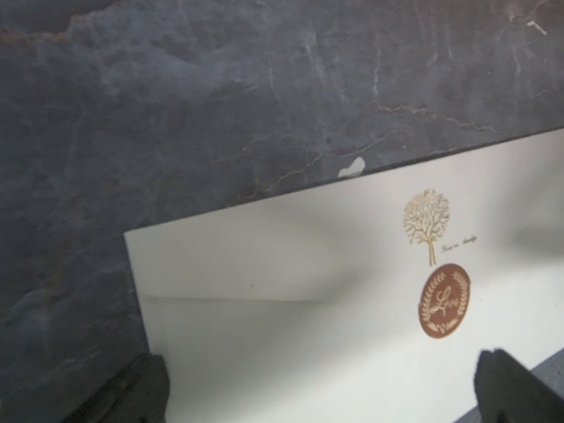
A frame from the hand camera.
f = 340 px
- Along the gripper's pointing direction, would the round brown seal lie beyond a 1.9cm advance?
- Yes.
- Sideways move to line up with the white envelope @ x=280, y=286, please. Tell me briefly.
- 1.2cm to the left.
- What is the depth gap between the gripper fingertips and the white envelope, along the approach direction only? Tell me briefly.
- 1.9cm forward.
- Looking at this frame, should the TCP go left to align with the round brown seal?
- No.
